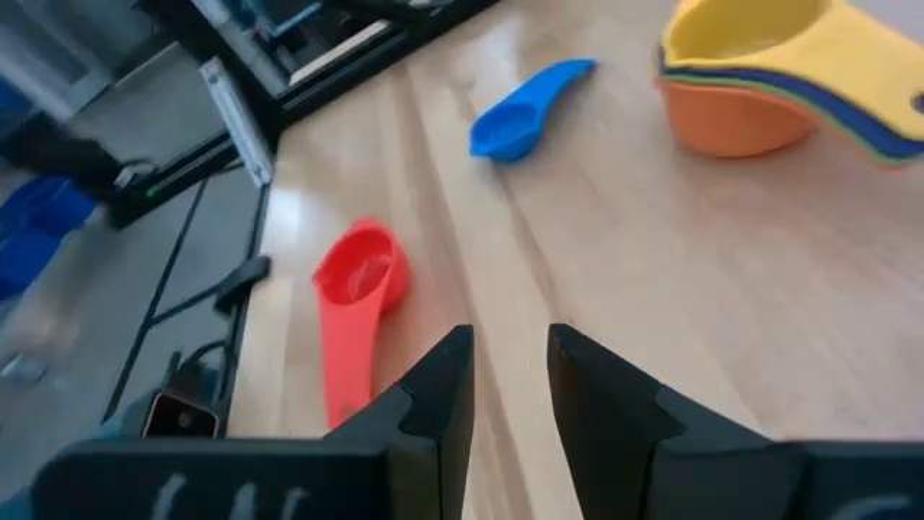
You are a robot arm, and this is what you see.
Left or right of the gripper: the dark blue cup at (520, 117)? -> Right
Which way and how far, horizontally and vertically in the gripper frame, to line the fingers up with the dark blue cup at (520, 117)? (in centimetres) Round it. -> 3 centimetres to the right, then 4 centimetres up
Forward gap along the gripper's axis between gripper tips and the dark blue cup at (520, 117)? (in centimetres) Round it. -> 26 centimetres
